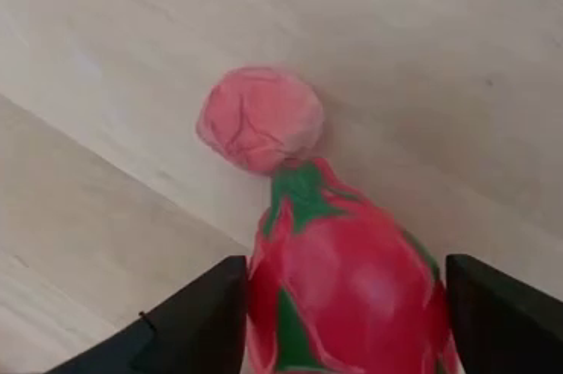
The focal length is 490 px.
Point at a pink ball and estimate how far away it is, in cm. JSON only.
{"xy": [260, 119], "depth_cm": 11.3}
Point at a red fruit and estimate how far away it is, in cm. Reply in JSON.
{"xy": [352, 350], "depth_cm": 9.1}
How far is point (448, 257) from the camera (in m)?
0.105
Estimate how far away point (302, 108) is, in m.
0.113
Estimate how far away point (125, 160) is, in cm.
14.7
